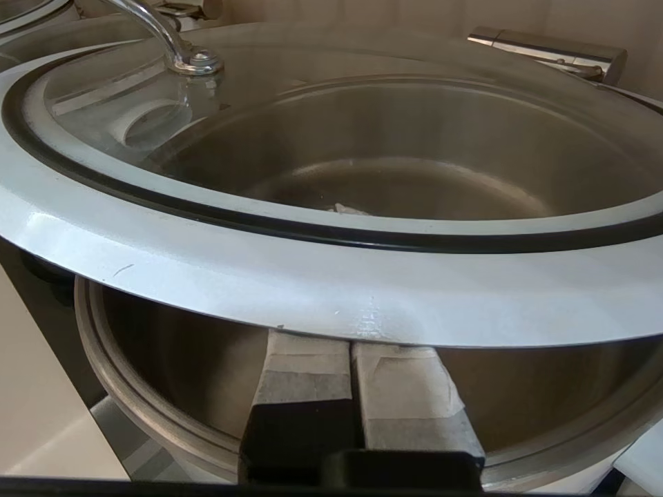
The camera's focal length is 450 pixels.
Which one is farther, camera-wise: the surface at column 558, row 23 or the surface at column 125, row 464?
The surface at column 558, row 23

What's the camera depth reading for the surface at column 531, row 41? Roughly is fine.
33 cm

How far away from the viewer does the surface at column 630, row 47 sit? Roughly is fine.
33 cm

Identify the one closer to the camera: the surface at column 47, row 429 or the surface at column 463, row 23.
The surface at column 47, row 429

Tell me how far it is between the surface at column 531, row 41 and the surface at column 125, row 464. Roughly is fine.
40 cm

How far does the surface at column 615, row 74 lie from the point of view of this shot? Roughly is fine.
31 cm

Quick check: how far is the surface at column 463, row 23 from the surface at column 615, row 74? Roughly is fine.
16 cm

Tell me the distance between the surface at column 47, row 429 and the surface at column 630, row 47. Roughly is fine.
48 cm

